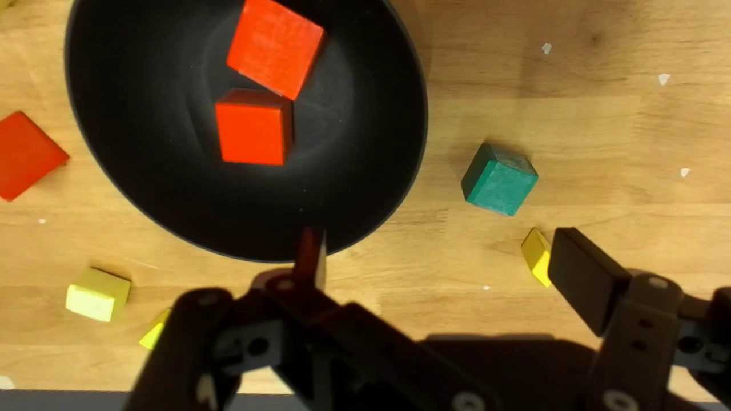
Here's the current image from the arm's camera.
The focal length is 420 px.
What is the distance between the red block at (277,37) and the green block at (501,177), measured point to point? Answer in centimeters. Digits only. 15.0
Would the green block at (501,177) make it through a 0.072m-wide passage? Yes
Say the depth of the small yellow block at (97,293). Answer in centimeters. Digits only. 32.2
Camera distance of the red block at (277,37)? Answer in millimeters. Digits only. 206
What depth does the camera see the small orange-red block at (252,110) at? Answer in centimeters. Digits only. 23.2
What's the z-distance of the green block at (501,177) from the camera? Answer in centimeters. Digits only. 25.6
